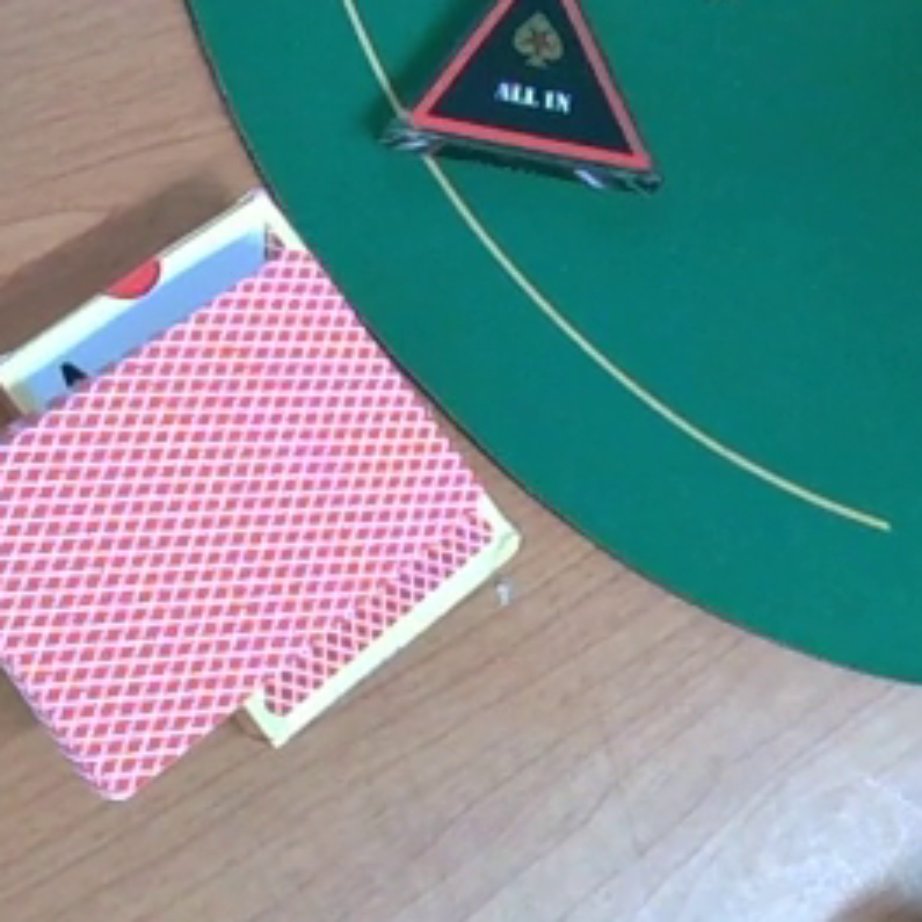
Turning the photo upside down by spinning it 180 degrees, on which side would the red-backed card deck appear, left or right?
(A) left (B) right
B

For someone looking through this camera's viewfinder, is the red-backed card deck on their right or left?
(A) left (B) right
A

